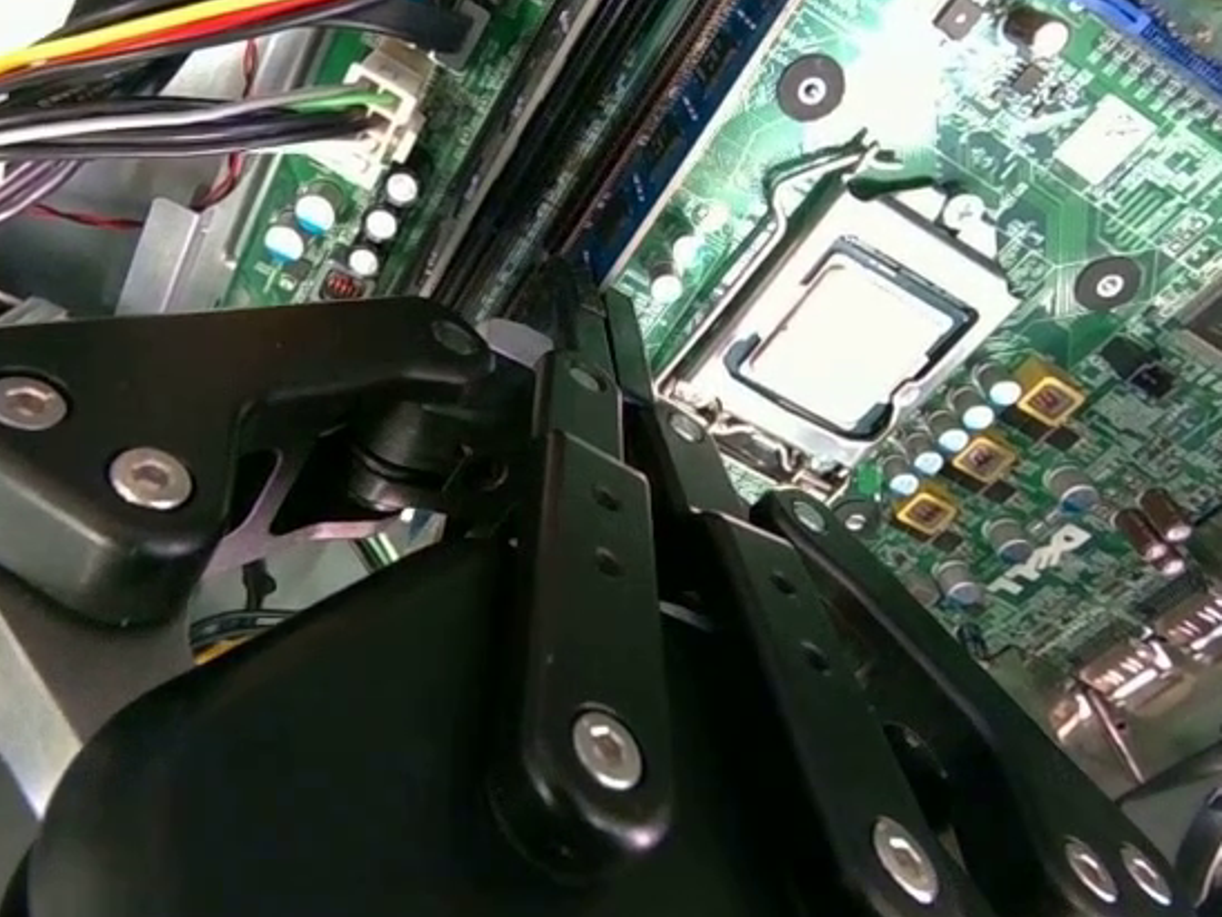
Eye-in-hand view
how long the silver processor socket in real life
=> About 6.8 cm
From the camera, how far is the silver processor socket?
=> About 17.6 cm
